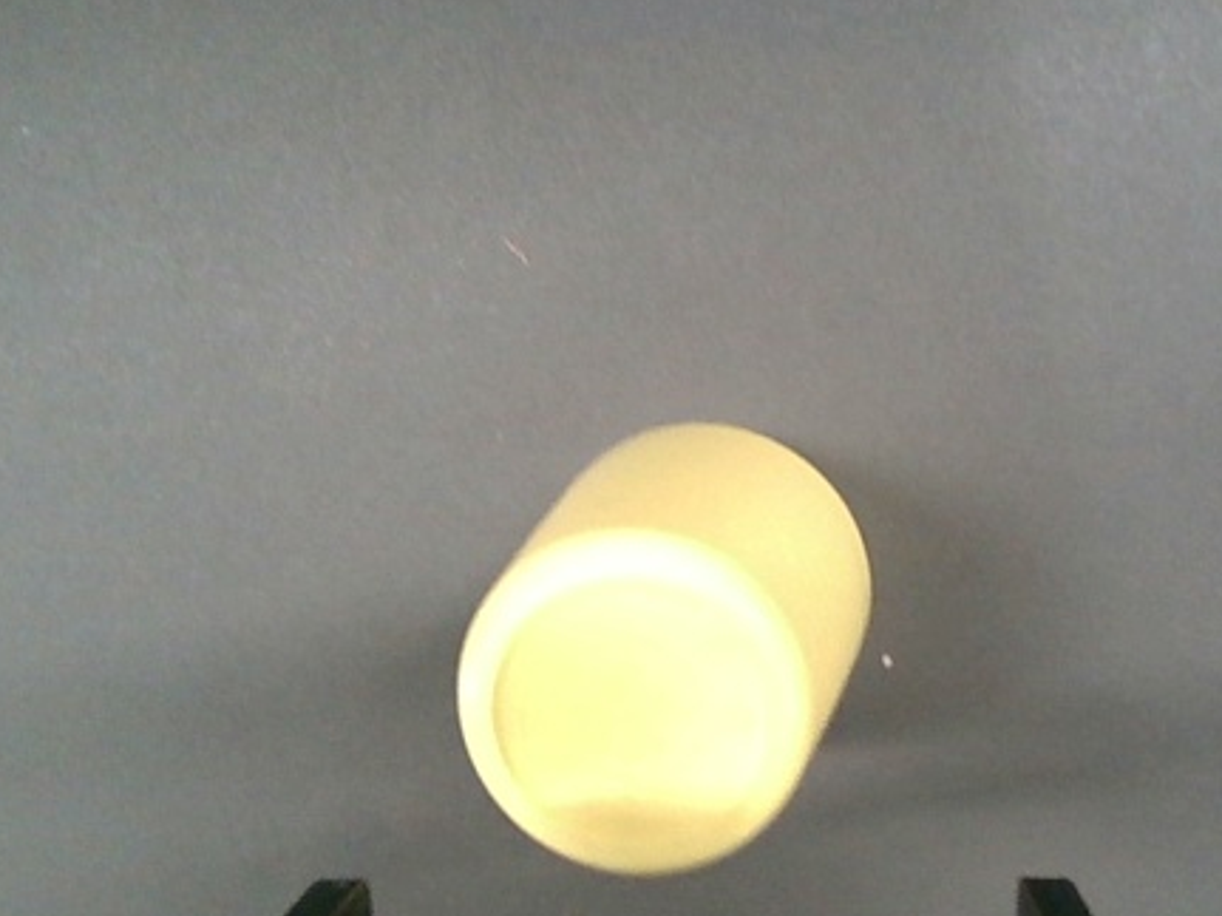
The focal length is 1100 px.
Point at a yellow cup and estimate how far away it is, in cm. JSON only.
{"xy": [659, 656], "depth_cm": 16.8}
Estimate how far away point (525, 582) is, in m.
0.171
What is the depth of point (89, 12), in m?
0.239
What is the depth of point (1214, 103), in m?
0.226
